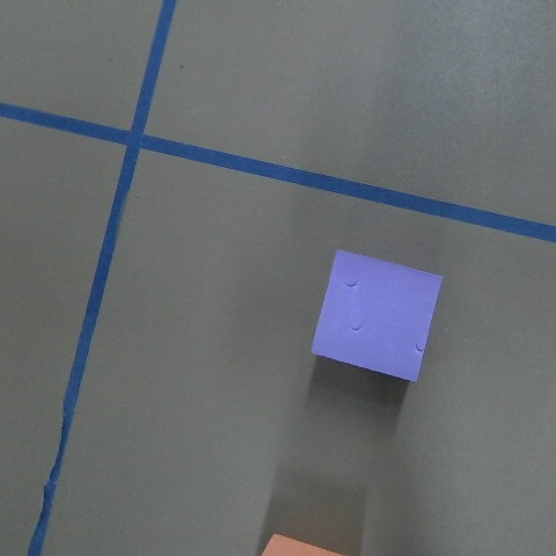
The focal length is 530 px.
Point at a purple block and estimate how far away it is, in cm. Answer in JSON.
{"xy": [380, 301], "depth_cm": 29.9}
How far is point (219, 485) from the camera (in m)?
0.37
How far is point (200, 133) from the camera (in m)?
0.38
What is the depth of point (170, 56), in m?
0.38
